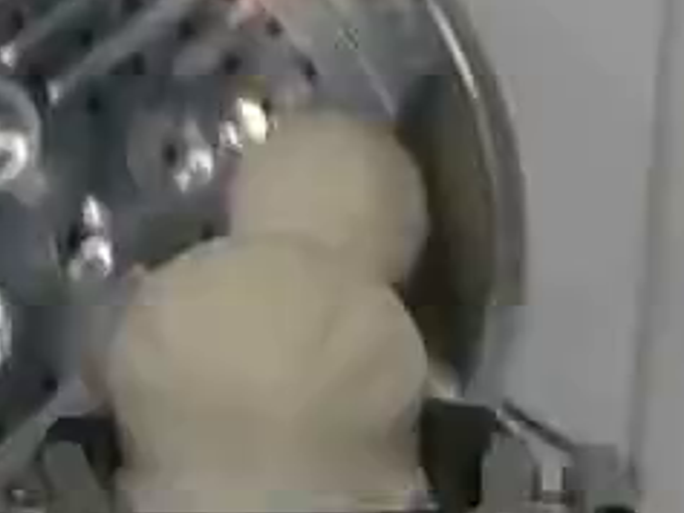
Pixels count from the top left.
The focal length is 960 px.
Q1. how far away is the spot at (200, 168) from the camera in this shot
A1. 374 millimeters.

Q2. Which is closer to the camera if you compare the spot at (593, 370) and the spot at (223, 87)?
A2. The spot at (223, 87).

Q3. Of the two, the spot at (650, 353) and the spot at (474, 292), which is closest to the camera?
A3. The spot at (474, 292).

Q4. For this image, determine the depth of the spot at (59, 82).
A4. 361 millimeters.

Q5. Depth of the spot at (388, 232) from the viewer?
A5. 341 millimeters.

